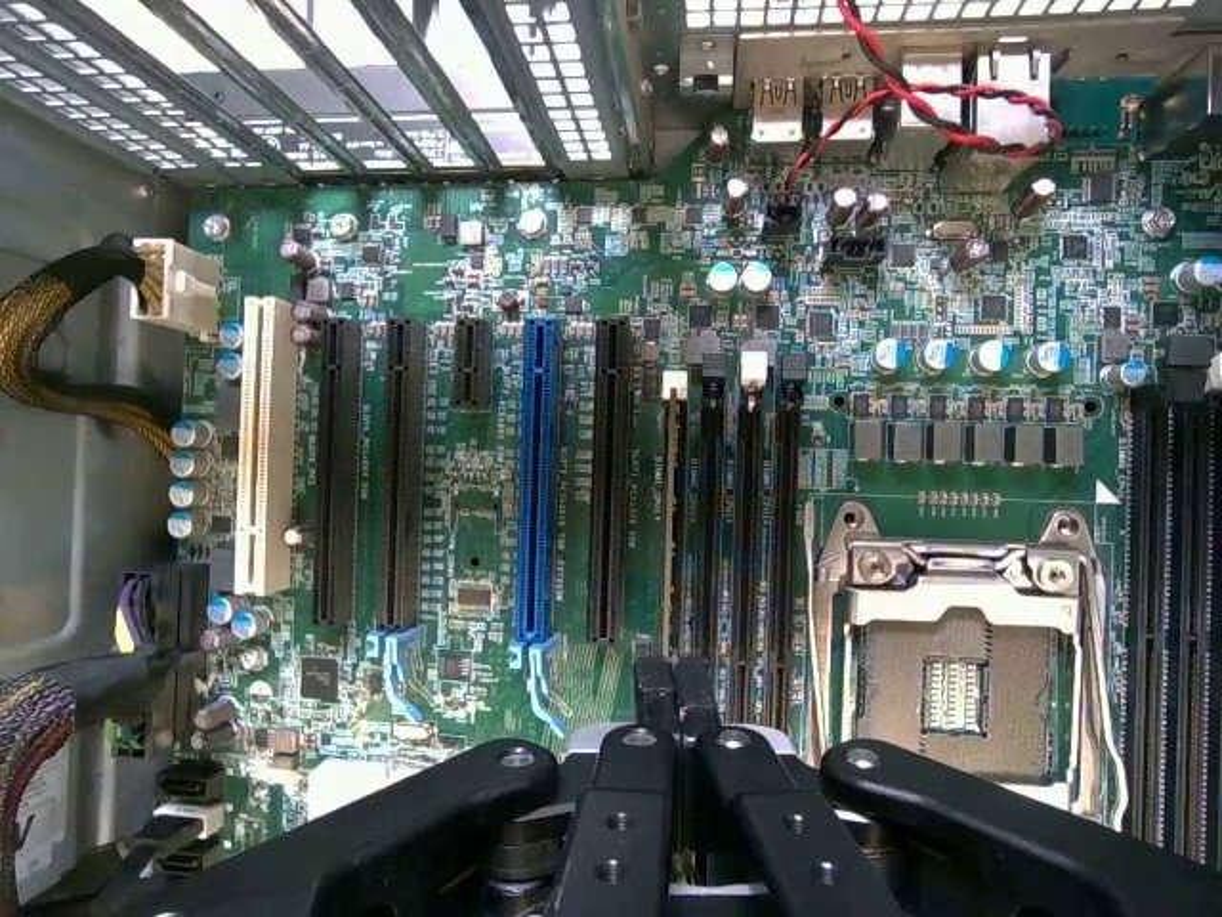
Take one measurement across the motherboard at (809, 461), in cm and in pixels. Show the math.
True size ≈ 27.2 cm
Edges: (181, 479), (1150, 452)
Apparent size = √((1150 − 181)² + (479 − 452)²) = 969 px
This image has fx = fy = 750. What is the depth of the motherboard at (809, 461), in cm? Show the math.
Distance = focal length × true size ÷ apparent size = 750 × 27.2 ÷ 969 = 21.1 cm
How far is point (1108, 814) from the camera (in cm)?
19.5
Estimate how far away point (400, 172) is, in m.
0.221
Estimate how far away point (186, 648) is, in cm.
21.7
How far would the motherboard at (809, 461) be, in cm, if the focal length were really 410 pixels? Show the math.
Distance = focal length × true size ÷ apparent size = 410 × 27.2 ÷ 969 = 11.5 cm
